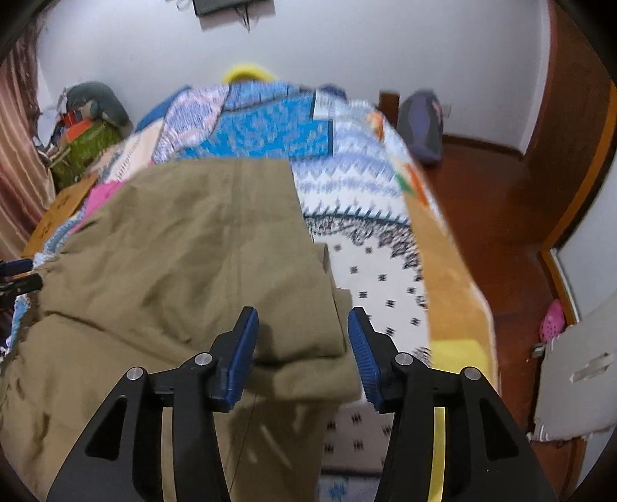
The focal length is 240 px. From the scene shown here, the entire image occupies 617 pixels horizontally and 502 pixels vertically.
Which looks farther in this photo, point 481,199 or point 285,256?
point 481,199

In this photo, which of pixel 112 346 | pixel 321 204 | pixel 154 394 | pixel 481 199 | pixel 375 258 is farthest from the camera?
pixel 481 199

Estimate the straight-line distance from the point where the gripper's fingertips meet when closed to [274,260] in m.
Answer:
0.06

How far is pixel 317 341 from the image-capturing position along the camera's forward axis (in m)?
0.14

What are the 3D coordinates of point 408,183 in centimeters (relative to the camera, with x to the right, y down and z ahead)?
(14.4, -9.9, 28.9)

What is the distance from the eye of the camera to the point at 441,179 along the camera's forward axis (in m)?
1.07

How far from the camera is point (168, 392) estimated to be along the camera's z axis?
62 mm

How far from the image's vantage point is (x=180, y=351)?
13.1cm

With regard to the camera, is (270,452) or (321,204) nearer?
(270,452)

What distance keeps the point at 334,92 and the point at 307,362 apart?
0.76 m

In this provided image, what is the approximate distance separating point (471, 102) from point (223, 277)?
1820 mm

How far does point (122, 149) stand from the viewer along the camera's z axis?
0.52 meters

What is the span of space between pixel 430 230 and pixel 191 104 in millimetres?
636

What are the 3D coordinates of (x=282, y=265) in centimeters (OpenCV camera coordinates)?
(-1.3, 0.6, 17.0)

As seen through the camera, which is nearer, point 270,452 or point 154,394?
point 154,394

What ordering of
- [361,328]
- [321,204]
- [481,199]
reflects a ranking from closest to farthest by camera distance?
[361,328] < [321,204] < [481,199]

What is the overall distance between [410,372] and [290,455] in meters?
0.10

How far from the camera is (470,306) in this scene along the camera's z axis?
0.19m

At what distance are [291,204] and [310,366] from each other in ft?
0.49

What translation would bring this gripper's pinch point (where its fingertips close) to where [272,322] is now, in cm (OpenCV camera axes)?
(-1.9, 0.4, 1.5)

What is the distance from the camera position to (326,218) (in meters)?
0.22

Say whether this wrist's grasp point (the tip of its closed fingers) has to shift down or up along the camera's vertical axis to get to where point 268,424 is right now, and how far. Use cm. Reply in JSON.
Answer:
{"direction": "down", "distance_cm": 6.0}

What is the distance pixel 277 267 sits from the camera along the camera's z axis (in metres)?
0.17

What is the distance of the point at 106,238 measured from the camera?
185mm

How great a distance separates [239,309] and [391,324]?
0.11 metres

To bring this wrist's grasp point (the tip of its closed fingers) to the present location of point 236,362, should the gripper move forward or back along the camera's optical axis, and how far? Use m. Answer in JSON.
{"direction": "back", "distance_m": 0.051}

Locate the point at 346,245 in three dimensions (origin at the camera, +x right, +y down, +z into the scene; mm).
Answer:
(40, -9, 207)
